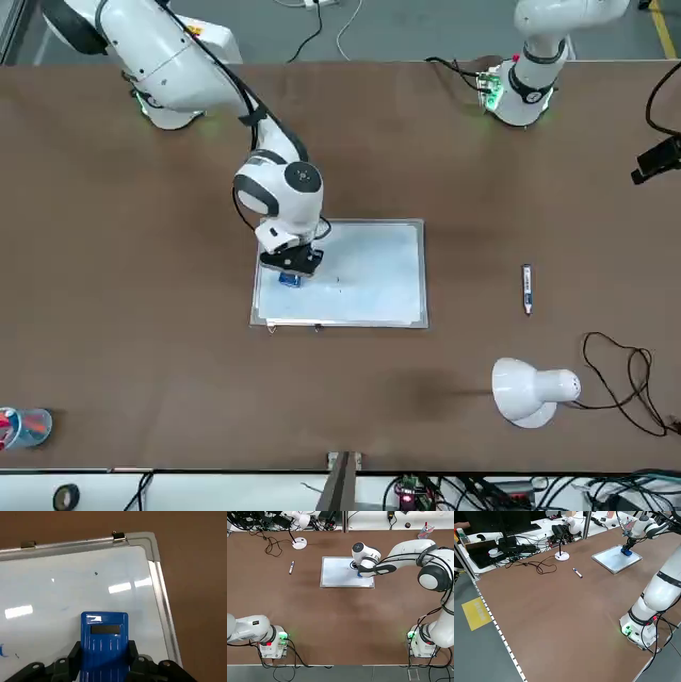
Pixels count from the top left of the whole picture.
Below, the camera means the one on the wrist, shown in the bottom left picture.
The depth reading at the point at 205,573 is 22.3 centimeters.
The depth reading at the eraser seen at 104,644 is 13.8 centimeters.
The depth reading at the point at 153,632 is 19.1 centimeters.
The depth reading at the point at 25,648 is 16.7 centimeters.
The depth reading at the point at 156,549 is 19.9 centimeters.
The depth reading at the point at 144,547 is 19.9 centimeters.
